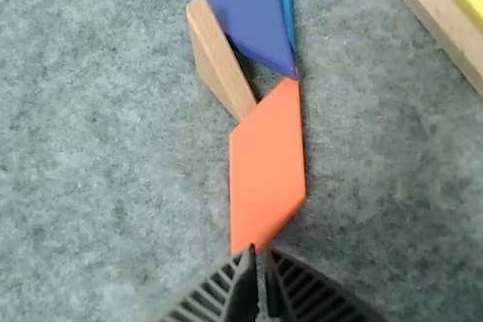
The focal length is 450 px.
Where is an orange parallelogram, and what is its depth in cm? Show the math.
Position in the image: (269, 167)
Edges: (265, 96), (268, 242)
Size in pixels = sqrt((268 - 265)^2 + (242 - 96)^2) = 146 px
Physical size ≈ 4.8 cm
Depth = focal length * physical size / size in pixels = 450 * 4.8 / 146 = 14.8 cm
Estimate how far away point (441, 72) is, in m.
0.154
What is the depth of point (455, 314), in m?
0.131
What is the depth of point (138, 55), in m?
0.166
